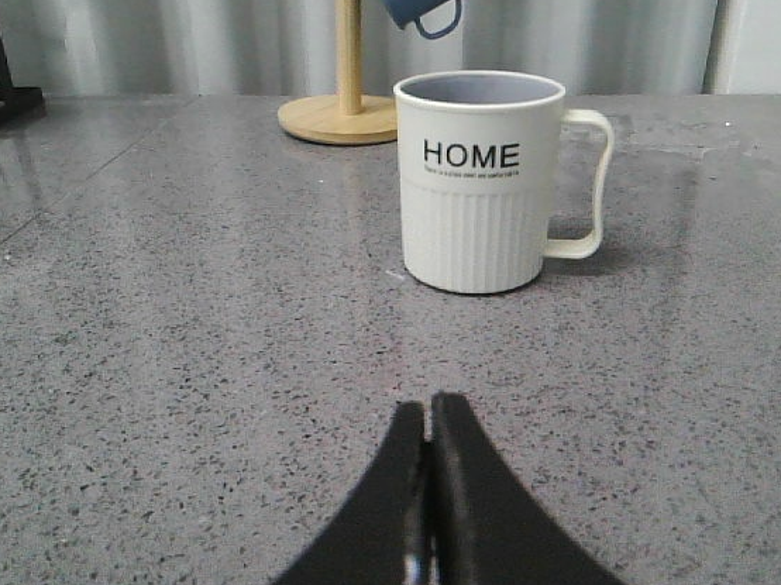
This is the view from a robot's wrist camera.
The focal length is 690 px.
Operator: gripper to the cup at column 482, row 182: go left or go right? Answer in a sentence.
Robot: Compared with the jaws, the cup at column 482, row 182 is off to the right.
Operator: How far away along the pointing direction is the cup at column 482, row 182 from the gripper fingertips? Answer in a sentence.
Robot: The forward distance from the fingertips along the gripper's pointing direction to the cup at column 482, row 182 is 21.3 cm.
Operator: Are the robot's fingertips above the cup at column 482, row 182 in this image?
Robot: No.
